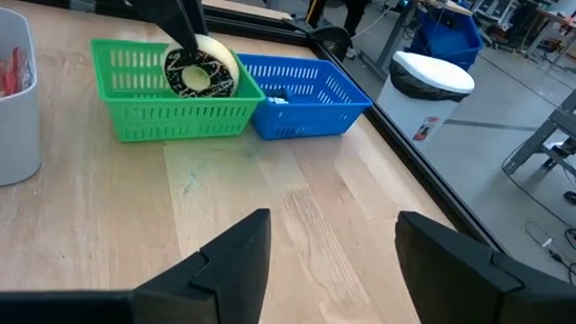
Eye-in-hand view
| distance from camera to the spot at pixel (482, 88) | 3.696m |
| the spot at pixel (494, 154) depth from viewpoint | 2.569m |
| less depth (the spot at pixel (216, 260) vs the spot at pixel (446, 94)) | the spot at pixel (216, 260) |
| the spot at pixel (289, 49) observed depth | 0.634m |
